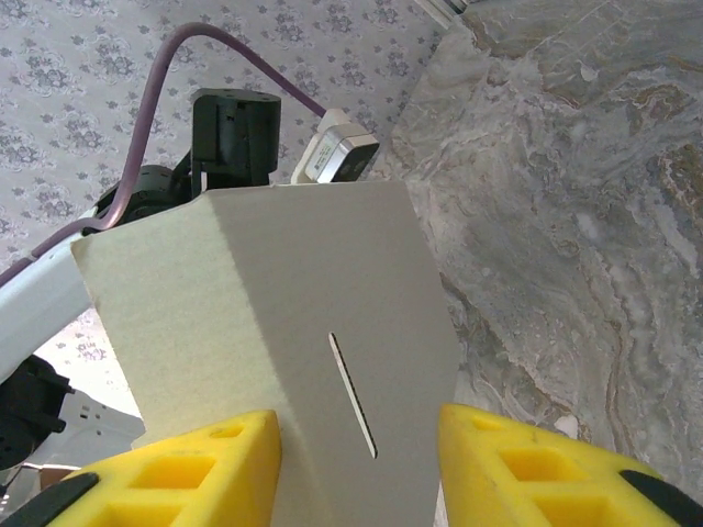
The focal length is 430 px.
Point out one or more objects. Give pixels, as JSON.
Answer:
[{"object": "narrow slit", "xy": [354, 395]}]

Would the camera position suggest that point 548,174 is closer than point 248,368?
No

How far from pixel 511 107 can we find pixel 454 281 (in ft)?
0.76

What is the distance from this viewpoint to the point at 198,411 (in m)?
0.10

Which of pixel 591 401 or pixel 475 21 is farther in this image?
pixel 475 21

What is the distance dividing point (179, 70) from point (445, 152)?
1.352 feet

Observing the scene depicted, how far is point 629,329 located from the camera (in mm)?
335

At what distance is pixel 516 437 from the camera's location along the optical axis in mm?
74

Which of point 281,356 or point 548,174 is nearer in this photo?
point 281,356

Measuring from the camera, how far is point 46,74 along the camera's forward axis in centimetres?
57.6

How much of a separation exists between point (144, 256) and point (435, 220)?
509mm

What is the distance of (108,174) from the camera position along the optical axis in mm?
648

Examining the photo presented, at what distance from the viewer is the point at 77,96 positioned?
0.60 m

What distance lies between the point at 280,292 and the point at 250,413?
3.0 cm

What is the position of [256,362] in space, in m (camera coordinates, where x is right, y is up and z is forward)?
(-0.021, -0.022, 0.093)

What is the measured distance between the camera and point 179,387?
95 millimetres

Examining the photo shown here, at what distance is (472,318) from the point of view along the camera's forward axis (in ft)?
1.52

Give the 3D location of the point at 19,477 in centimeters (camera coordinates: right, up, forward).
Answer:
(-33.0, -21.1, 42.1)
